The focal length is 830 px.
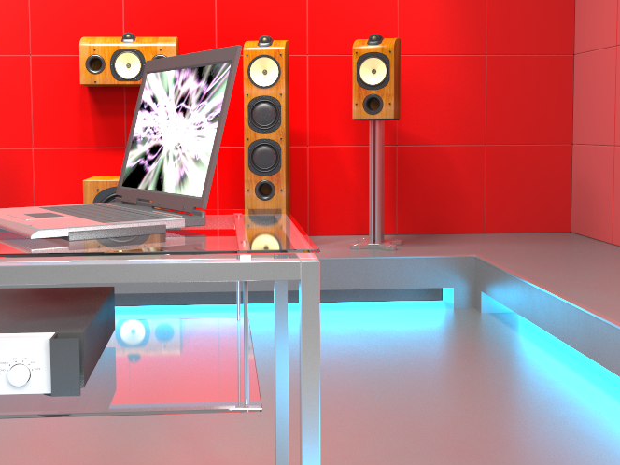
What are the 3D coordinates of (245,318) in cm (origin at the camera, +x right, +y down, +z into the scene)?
(-9, 11, 109)

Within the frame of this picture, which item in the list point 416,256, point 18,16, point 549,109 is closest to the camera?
point 416,256

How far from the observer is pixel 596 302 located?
9.48 ft

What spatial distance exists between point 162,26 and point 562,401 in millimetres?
2880

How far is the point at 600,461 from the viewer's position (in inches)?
85.4

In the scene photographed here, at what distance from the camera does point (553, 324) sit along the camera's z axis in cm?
303

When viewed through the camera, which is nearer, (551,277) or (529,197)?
(551,277)

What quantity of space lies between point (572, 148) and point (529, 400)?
2.44 meters

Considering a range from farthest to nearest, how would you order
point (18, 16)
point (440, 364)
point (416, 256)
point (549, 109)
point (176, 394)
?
point (549, 109), point (18, 16), point (416, 256), point (440, 364), point (176, 394)

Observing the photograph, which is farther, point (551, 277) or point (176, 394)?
point (551, 277)

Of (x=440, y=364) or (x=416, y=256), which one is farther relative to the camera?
(x=416, y=256)

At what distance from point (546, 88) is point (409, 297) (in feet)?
4.95

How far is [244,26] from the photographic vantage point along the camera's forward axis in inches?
175

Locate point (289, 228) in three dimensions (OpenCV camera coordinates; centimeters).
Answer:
(-3, -1, 129)

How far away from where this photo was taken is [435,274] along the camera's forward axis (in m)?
3.91

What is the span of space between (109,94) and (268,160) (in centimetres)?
105

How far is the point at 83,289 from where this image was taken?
1.41m

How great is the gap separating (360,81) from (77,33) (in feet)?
5.15

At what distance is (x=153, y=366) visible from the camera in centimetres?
128

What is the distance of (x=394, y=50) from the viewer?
398 cm

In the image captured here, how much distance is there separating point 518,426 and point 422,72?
2604 mm

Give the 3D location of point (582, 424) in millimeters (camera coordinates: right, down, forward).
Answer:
(773, 544, 2434)

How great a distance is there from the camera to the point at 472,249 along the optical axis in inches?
162
